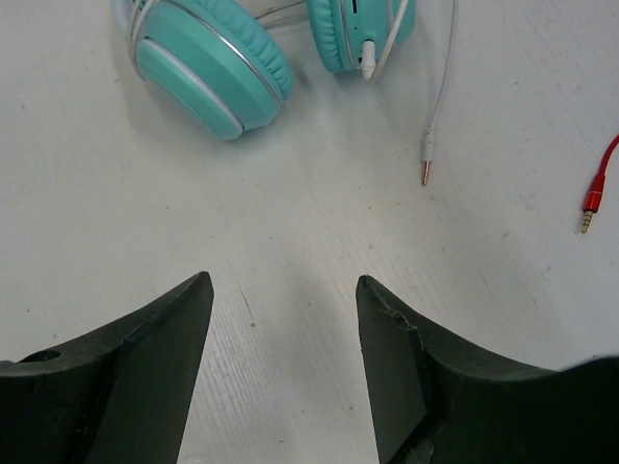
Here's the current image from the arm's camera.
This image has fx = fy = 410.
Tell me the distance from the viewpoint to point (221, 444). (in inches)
8.9 inches

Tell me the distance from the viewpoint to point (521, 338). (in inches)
9.1 inches

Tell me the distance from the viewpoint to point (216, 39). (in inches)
7.4 inches

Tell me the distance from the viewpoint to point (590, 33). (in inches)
10.4 inches

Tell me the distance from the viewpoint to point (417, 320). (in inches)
4.0 inches

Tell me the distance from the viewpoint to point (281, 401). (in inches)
9.1 inches

